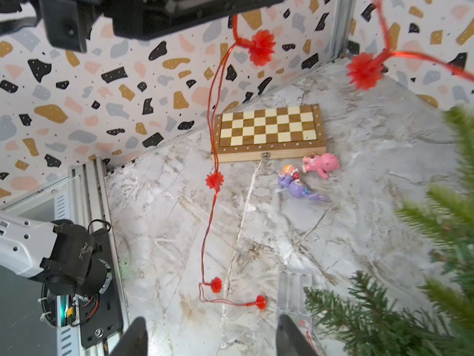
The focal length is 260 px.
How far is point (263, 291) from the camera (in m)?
0.43
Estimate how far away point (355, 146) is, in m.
0.54
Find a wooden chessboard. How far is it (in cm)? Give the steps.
Location: (269, 129)
Endpoints: (215, 140), (323, 129)
Size in pixels = sqrt((323 - 215)^2 + (140 - 129)^2) = 109 px
Real size ≈ 23.0 cm
Depth = focal length * real size / size in pixels = 260 * 23.0 / 109 = 54.9 cm
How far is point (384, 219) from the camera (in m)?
0.45
